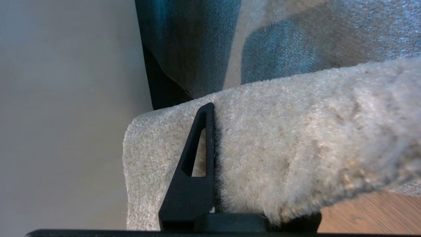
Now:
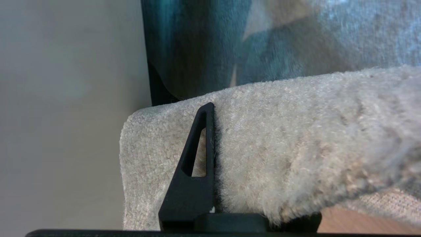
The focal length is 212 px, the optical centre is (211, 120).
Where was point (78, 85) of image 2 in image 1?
[68, 53]
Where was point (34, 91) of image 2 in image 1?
[19, 57]
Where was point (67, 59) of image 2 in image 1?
[53, 21]
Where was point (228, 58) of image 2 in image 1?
[225, 32]
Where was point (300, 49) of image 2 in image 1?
[300, 13]
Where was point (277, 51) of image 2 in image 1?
[276, 18]
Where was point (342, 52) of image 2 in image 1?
[345, 11]
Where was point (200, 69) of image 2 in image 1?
[197, 47]
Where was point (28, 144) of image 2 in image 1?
[20, 118]
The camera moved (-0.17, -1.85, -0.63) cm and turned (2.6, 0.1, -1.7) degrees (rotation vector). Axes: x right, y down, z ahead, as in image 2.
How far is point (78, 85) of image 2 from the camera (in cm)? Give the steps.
Same point in image 1: (68, 53)
Lens distortion: small
Without the rotation = (68, 53) rotated by (-2.6, -0.1, 1.7) degrees = (71, 59)
Parallax in y = 59 - 85 = -26 px
Pixels from centre = 59 - 120 = -61 px
Depth = (focal length * move down - pixels from centre * move ahead) / parallax = (212 * (-1.85) - (-61) * (-0.63)) / (-26) = (-392.2 - 38.43) / (-26) = -430.63 / (-26) = 16.6 cm
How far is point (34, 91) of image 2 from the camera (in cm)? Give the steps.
Same point in image 1: (19, 57)
Lens distortion: small
Without the rotation = (19, 57) rotated by (-2.6, -0.1, 1.7) degrees = (23, 62)
Parallax in y = 62 - 91 = -29 px
Pixels from centre = 62 - 120 = -58 px
Depth = (focal length * move down - pixels from centre * move ahead) / parallax = (212 * (-1.85) - (-58) * (-0.63)) / (-29) = (-392.2 - 36.54) / (-29) = -428.74 / (-29) = 14.8 cm
